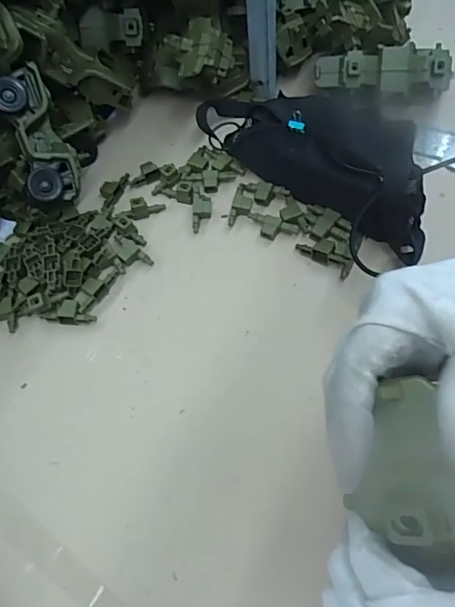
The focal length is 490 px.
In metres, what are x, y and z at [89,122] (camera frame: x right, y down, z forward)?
(-0.189, -0.248, 0.652)

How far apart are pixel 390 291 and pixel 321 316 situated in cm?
34.0

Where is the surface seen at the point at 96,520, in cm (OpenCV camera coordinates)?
(-12.6, 20.7, 47.4)

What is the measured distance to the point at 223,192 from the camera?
26.05 inches

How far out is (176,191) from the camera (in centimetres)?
65.7

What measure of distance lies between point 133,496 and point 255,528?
0.397 feet

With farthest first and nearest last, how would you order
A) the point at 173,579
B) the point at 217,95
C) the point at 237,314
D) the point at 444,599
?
the point at 217,95 → the point at 237,314 → the point at 173,579 → the point at 444,599

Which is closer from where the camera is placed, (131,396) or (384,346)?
(384,346)

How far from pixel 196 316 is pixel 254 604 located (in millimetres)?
284

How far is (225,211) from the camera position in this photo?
661 mm

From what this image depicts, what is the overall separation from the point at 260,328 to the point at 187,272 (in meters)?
0.112

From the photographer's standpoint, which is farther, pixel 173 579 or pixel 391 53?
pixel 391 53

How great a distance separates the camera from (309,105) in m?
0.622

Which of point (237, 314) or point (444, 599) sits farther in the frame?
point (237, 314)

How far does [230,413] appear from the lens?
525 mm

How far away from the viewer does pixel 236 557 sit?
45.8cm

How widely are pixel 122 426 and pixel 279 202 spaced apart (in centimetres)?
34.0

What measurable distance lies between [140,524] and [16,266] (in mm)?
337

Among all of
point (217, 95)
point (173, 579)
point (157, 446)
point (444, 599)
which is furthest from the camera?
point (217, 95)

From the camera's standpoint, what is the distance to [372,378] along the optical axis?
0.215 metres

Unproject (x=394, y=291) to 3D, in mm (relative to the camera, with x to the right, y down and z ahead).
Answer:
(75, -6, 221)

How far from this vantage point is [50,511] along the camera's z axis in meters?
0.478

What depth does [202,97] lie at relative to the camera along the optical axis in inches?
29.34
